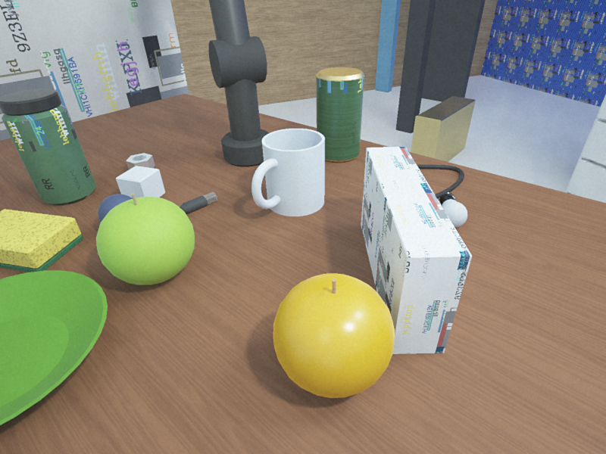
Find the real distance, not the image one, between the plug at (198, 203) and pixel (73, 407). Report lengths in cm. Leave out the unit.
Answer: 25.0
Find the real distance, not the image one, between the mug at (292, 172) and the can at (340, 112). Report lengths in cm. Leave out the unit.
Answer: 15.6
Find the real distance, not the image one, between pixel (429, 412) and the nut at (140, 161). Report lengths in cm. Leave out the unit.
Answer: 48.3
